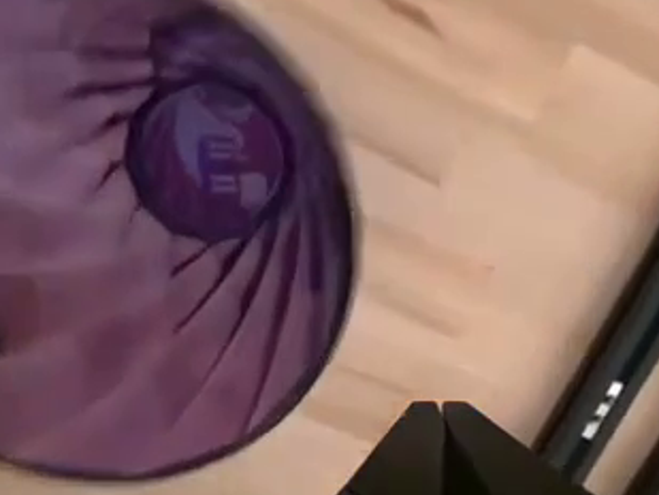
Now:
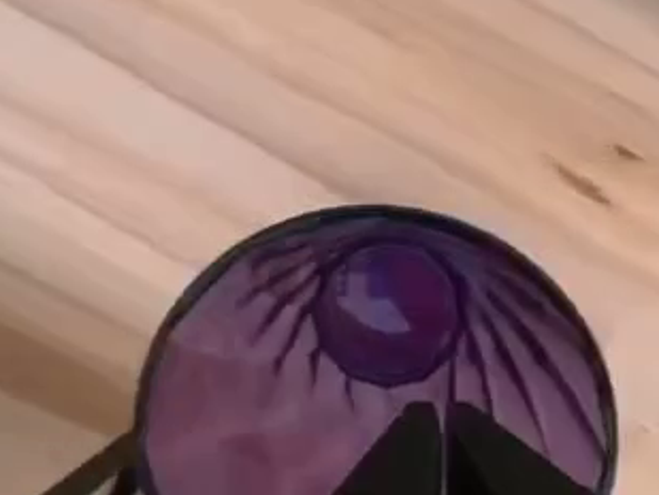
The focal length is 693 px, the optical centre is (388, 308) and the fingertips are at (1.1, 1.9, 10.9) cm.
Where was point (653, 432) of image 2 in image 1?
[496, 272]
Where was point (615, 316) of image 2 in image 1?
[450, 155]
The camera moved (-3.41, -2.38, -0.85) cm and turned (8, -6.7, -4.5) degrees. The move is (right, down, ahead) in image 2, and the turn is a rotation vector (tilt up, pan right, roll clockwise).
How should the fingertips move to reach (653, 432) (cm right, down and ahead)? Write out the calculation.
Match in image 1: (496, 272)
Lens distortion: small
With the camera's turn undone = (496, 272) rotated by (-8, 6.7, 4.5) degrees = (580, 381)
Disparity in x = 580 - 653 = -73 px
Pixels from centre = 580 - 388 = 192 px
Depth = (focal length * move right - pixels from centre * move ahead) / disparity = (693 * (-3.41) - 192 * (-0.85)) / (-73) = (-2363.13 - (-163.2)) / (-73) = -2199.93 / (-73) = 30.1 cm
Right of the camera = (x - centre x) * depth / focal length = (653 - 388) * 30.1 / 693 = 11.5 cm
Down from the camera = (y - centre y) * depth / focal length = (432 - 308) * 30.1 / 693 = 5.4 cm
From the fingertips = (right, down, depth) - fingertips = (11.5, 5.4, 30.1) - (1.1, 1.9, 10.9) = (10.4, 3.5, 19.2) cm
Is that point where the fingertips would close? no
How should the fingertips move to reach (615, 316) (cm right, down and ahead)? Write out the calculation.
Match in image 1: (450, 155)
Lens distortion: small
With the camera's turn undone = (450, 155) rotated by (-8, 6.7, 4.5) degrees = (539, 261)
Disparity in x = 539 - 615 = -76 px
Pixels from centre = 539 - 388 = 151 px
Depth = (focal length * move right - pixels from centre * move ahead) / disparity = (693 * (-3.41) - 151 * (-0.85)) / (-76) = (-2363.13 - (-128.35)) / (-76) = -2234.78 / (-76) = 29.4 cm
Right of the camera = (x - centre x) * depth / focal length = (615 - 388) * 29.4 / 693 = 9.6 cm
Down from the camera = (y - centre y) * depth / focal length = (316 - 308) * 29.4 / 693 = 0.3 cm
From the fingertips = (right, down, depth) - fingertips = (9.6, 0.3, 29.4) - (1.1, 1.9, 10.9) = (8.5, -1.6, 18.5) cm
Is that point where the fingertips would close? no
